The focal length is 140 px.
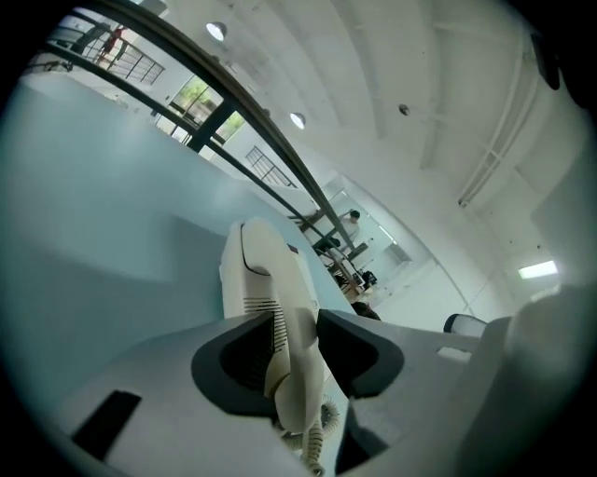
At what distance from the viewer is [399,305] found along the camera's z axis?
7.574ft

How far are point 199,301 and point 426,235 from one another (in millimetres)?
3349

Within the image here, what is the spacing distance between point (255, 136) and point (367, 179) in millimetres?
6130

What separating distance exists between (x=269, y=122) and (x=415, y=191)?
3359 millimetres

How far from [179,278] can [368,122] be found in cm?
454.6

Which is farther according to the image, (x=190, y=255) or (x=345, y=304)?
(x=345, y=304)

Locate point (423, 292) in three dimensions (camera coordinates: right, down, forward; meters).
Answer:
(2.439, 1.046, 2.117)

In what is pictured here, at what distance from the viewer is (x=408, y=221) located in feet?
8.007

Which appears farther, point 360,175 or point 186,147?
point 360,175

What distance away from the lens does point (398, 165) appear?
8.987 feet

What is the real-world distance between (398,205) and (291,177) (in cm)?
342.5

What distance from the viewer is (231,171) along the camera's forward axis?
5838mm

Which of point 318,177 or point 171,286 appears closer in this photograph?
point 171,286

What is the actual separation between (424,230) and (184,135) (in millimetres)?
9109

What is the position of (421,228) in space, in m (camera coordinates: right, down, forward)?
(2.447, -0.199, 2.275)

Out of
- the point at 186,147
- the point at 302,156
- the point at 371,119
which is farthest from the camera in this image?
the point at 302,156

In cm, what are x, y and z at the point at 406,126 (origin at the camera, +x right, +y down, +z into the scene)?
(231.6, -241.8, 207.9)

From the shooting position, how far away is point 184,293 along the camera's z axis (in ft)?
0.434

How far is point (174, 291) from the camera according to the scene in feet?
0.410

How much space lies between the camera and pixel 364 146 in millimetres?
3302

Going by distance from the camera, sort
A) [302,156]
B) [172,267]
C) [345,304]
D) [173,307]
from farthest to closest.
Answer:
[302,156] → [345,304] → [172,267] → [173,307]

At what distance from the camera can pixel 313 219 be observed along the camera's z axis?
360.3 centimetres

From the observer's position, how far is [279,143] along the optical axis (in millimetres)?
564
